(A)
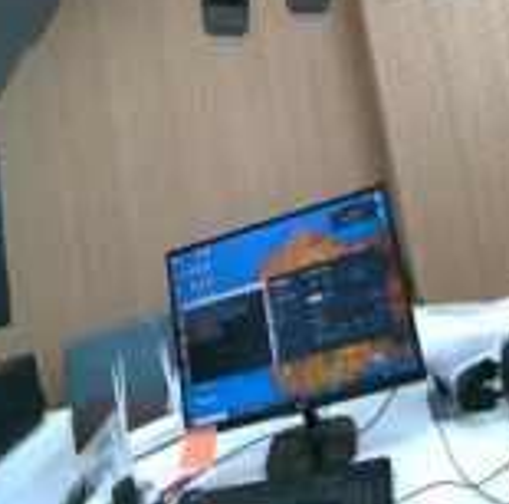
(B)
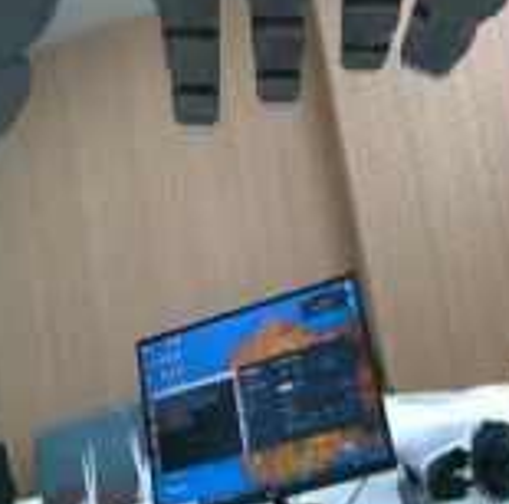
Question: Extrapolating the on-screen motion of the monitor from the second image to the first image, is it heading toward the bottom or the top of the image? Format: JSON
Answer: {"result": "the top"}

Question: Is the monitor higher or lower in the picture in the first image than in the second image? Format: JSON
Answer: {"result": "higher"}

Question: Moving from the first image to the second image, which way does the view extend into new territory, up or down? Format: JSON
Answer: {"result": "up"}

